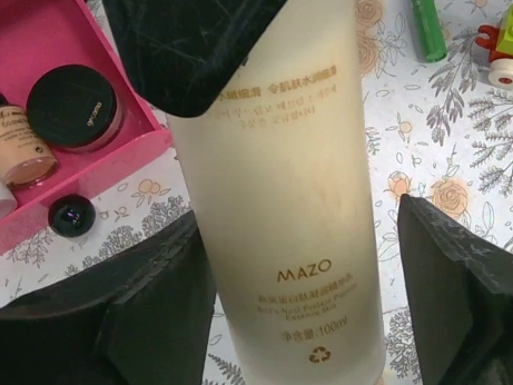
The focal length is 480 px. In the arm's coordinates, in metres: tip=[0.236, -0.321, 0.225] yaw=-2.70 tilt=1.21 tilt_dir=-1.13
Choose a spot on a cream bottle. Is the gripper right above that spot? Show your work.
Cream bottle: at (273, 148)
Where the gripper would land: (315, 207)
Error right in the image ≈ -0.007 m
Error up in the image ≈ -0.002 m
Image right, in the arm's axes = (cos(yaw), sin(yaw)) = (cos(-2.70), sin(-2.70)) = (-0.904, -0.427)
Image up, in the arm's axes = (-sin(yaw), cos(yaw)) = (0.427, -0.904)
Move = error right * image right + error up * image up = -0.007 * (-0.904, -0.427) + (-0.002) * (0.427, -0.904) = (0.005, 0.005) m
Target = tip + move = (0.236, -0.321) + (0.005, 0.005) = (0.241, -0.316) m
Distance to move = sqrt(0.005^2 + 0.005^2) = 0.007 m
Lined up (within 0.02 m)? 0.007 < 0.02, so yes
